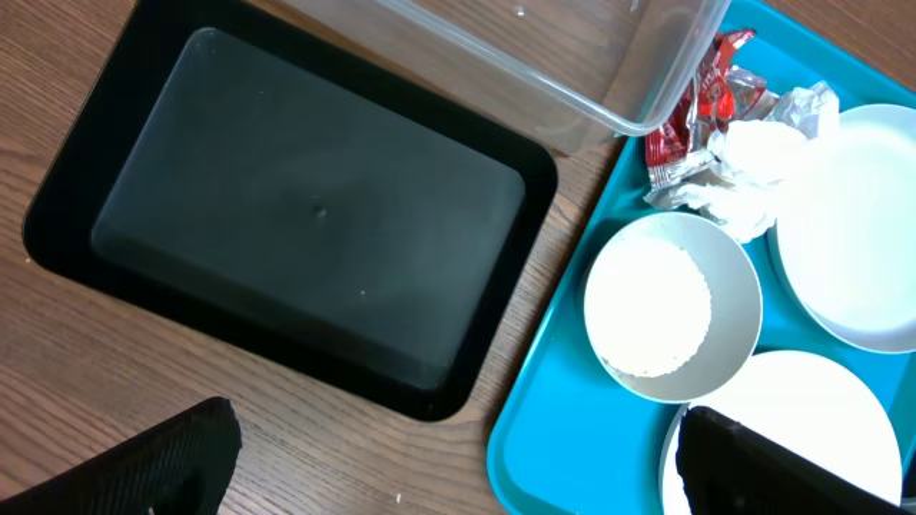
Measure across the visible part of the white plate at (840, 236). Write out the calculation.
True size ≈ 17.0 cm
Edge pixels: (843, 115), (843, 339)
Size in pixels = 339 − 115 = 224 px
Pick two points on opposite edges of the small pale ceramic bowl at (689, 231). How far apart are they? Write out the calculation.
True size ≈ 11.8 cm
Edge pixels: (607, 371), (735, 244)
Size in pixels = √((735 − 607)² + (371 − 244)²) = 180 px
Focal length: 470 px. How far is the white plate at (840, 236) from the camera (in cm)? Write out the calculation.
Distance = focal length × true size / size in pixels = 470 × 17.0 / 224 = 35.7 cm
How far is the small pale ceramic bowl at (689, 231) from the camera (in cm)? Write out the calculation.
Distance = focal length × true size / size in pixels = 470 × 11.8 / 180 = 30.8 cm
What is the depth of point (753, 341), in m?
0.295
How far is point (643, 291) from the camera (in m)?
0.328
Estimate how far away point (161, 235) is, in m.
0.300
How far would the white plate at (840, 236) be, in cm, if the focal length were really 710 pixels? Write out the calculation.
Distance = focal length × true size / size in pixels = 710 × 17.0 / 224 = 53.9 cm
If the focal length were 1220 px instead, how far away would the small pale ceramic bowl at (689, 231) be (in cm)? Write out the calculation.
Distance = focal length × true size / size in pixels = 1220 × 11.8 / 180 = 80.0 cm
